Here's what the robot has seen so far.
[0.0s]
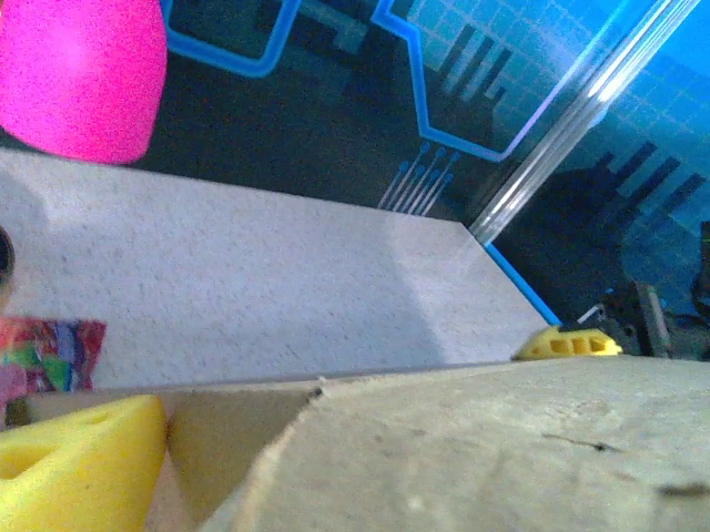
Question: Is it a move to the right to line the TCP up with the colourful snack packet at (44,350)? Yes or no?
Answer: No

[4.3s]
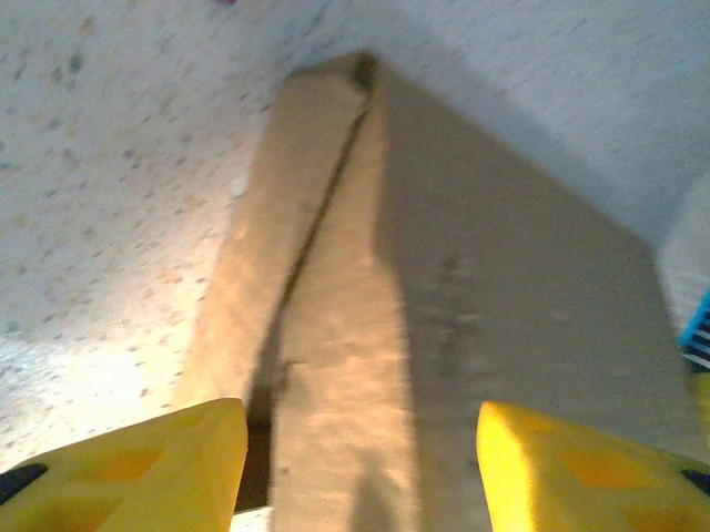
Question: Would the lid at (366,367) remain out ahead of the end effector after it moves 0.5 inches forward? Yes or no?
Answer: Yes

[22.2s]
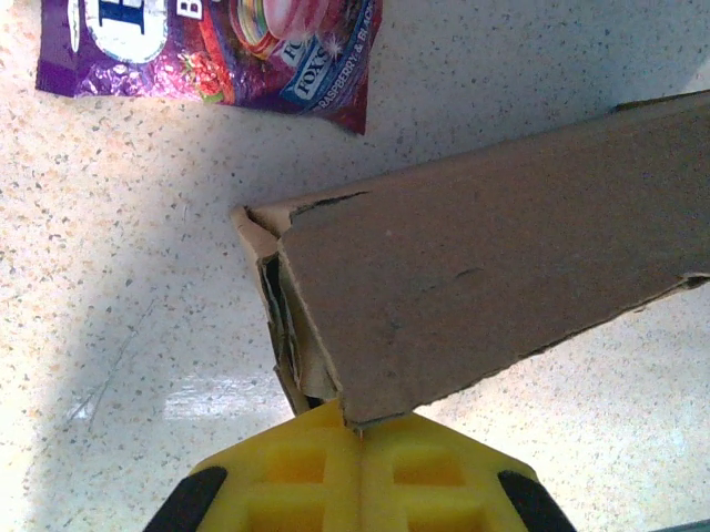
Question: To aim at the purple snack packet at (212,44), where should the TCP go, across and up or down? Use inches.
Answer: 2.7 inches to the left, then 2.9 inches up

